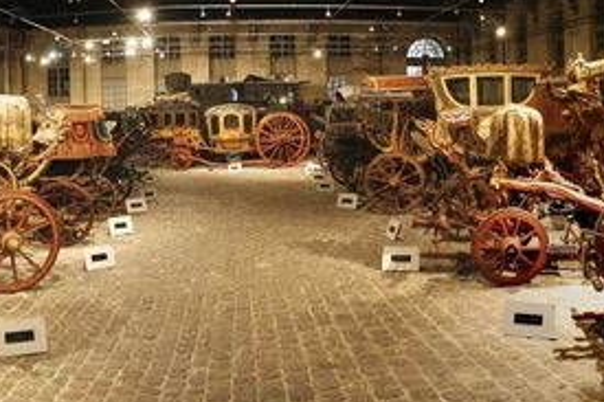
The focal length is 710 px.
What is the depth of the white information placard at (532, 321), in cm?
509.0
